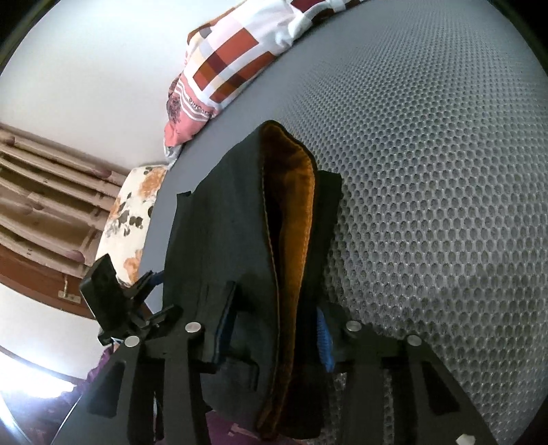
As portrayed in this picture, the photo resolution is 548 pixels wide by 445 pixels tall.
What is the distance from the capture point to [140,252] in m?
0.764

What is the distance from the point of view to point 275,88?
260mm

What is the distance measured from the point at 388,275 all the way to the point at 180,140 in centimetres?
66.5

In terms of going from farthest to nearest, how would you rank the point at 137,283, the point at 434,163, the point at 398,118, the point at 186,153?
the point at 186,153 > the point at 137,283 > the point at 398,118 > the point at 434,163

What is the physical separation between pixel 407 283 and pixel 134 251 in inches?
37.36

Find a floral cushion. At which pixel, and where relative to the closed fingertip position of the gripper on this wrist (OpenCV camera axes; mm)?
[130, 212], offset (-671, -125, 700)

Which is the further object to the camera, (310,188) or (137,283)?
(137,283)

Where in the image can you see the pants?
(239,240)

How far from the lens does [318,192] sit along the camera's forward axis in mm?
123

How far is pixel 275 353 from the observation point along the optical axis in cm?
9.0

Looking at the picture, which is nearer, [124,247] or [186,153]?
[186,153]

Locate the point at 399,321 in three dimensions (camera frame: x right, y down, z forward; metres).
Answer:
(0.062, 0.044, 0.082)

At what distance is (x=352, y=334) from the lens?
0.071m

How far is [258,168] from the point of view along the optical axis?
114 mm

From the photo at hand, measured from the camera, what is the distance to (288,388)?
98 millimetres

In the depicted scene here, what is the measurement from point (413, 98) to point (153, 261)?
627mm

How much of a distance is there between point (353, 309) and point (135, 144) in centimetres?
115.5

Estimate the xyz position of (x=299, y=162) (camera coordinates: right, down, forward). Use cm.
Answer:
(1.7, -4.2, 12.3)

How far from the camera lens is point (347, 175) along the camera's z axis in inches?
5.22
